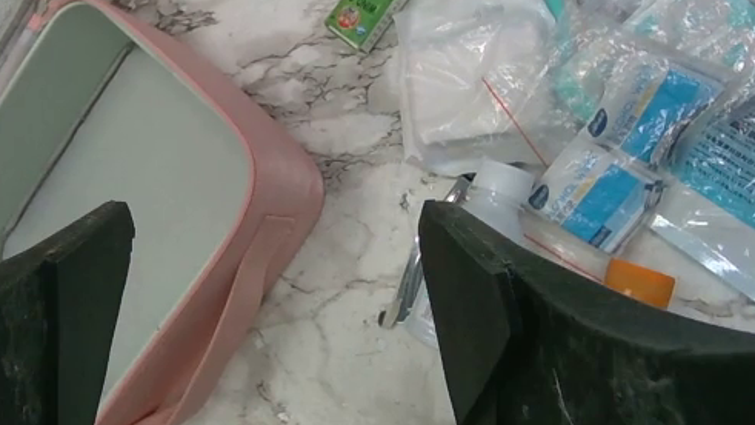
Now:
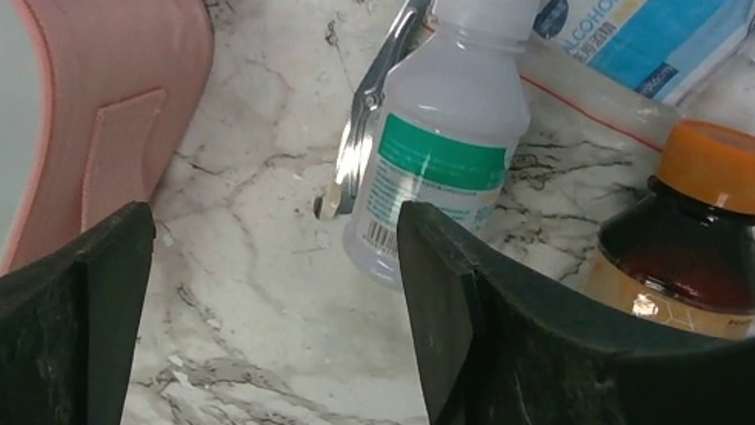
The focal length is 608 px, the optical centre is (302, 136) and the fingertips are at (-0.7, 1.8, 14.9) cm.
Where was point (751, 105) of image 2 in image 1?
[656, 258]
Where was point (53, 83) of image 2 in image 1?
[254, 183]
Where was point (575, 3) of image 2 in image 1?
[553, 189]
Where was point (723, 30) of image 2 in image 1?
[632, 207]
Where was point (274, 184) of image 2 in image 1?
[350, 301]
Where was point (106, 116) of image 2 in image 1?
[268, 221]
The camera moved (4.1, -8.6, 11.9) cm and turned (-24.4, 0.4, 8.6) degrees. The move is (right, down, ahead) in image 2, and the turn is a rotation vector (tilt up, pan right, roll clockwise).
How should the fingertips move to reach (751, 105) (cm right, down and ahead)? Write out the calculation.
In image 1: (656, 258)
Lens distortion: small
With the camera's turn undone = (656, 258) rotated by (24.4, -0.4, -8.6) degrees = (654, -60)
Disparity in y = -60 − 105 = -165 px
Pixels from centre = -60 − 136 = -196 px
Depth = (focal length × move down − pixels from centre × move ahead) / disparity = (608 × (-8.6) − (-196) × 11.9) / (-165) = (-5228.8 − (-2332.4)) / (-165) = -2896.4 / (-165) = 17.6 cm
Right of the camera ≈ 13.2 cm
Down from the camera ≈ -0.9 cm
Offset = (right, down, depth) − fingertips = (13.2, -0.9, 17.6) − (-0.7, 1.8, 14.9) = (13.9, -2.7, 2.7) cm
Would closing now pinch that exact spot? no
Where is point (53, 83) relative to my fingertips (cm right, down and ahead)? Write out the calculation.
In image 1: (254, 183)
Lens distortion: small
With the camera's turn undone = (254, 183) rotated by (24.4, -0.4, -8.6) degrees = (234, -76)
Disparity in x = 234 − 53 = 181 px
Pixels from centre = 234 − 302 = -68 px
Depth = (focal length × move right − pixels from centre × move ahead) / disparity = (608 × 4.1 − (-68) × 11.9) / 181 = (2492.8 − (-809.2)) / 181 = 3302 / 181 = 18.2 cm
Right of the camera = (x − centre x) × depth / focal length = (53 − 302) × 18.2 / 608 = -7.5 cm
Down from the camera = (y − centre y) × depth / focal length = (83 − 136) × 18.2 / 608 = -1.6 cm
Offset = (right, down, depth) − fingertips = (-7.5, -1.6, 18.2) − (-0.7, 1.8, 14.9) = (-6.8, -3.4, 3.3) cm
Would closing now pinch that exact spot? no
